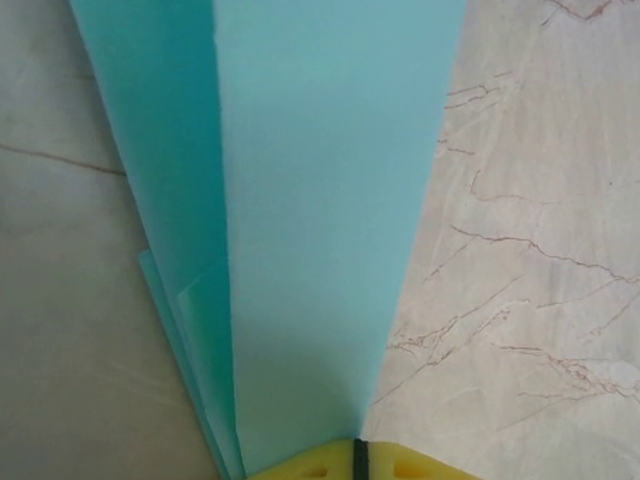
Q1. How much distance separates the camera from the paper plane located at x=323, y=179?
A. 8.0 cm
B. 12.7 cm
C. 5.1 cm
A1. A

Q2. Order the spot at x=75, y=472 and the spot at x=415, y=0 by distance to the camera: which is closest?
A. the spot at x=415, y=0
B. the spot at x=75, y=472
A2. B

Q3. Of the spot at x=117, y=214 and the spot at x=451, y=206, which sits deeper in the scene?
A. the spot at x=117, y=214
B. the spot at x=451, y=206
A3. B

